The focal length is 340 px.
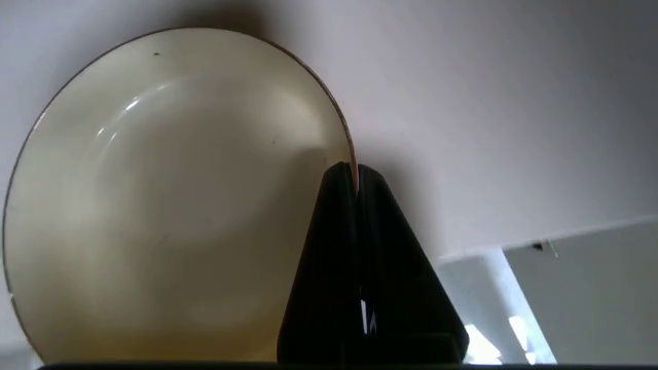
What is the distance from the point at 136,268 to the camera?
0.15 meters

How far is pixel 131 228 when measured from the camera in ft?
0.52

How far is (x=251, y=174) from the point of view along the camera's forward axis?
156mm

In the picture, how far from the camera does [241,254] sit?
0.15 metres

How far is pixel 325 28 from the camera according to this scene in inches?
5.47

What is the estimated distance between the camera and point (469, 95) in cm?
14.8

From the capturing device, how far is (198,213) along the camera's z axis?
0.519 feet

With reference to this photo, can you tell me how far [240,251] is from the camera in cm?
15.5

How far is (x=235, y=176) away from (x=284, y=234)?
3.6cm

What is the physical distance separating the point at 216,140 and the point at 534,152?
145 millimetres

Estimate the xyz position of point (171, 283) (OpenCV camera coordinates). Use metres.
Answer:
(-0.072, 0.045, 0.154)

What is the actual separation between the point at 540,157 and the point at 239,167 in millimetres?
137

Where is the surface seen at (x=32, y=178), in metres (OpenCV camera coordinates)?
(-0.129, -0.003, 0.145)

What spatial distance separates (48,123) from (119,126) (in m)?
0.03

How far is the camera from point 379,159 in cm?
13.9

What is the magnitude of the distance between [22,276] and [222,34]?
0.423 ft

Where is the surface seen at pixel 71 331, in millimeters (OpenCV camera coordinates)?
(-105, 60, 137)

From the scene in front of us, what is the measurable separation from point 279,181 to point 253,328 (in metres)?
0.06
